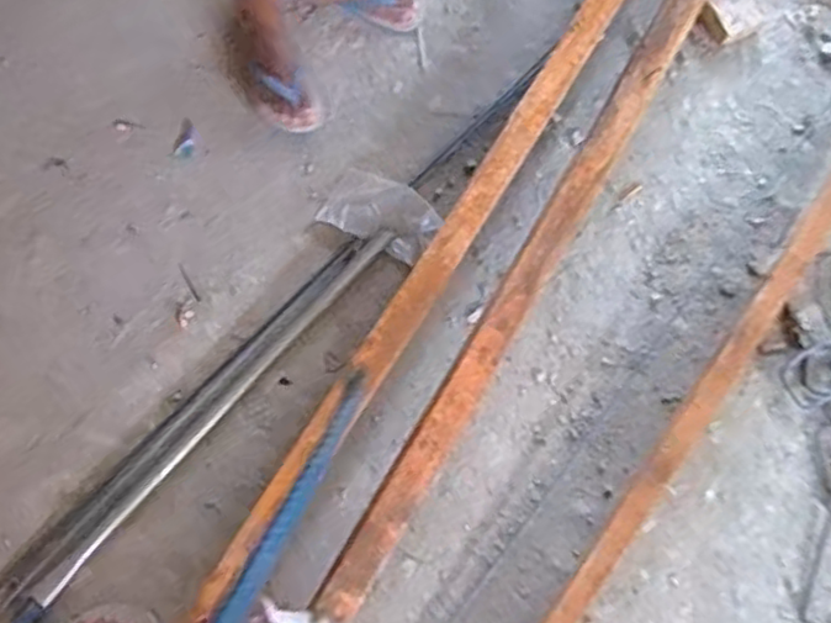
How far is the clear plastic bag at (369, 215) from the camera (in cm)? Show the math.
Edge pixels: (332, 189), (433, 236)
Real size ≈ 19.3 cm
Size in pixels = √((433 − 332)² + (236 − 189)²) = 111 px
Focal length ≈ 780 px
Distance = focal length × real size / size in pixels = 780 × 19.3 / 111 = 135.6 cm
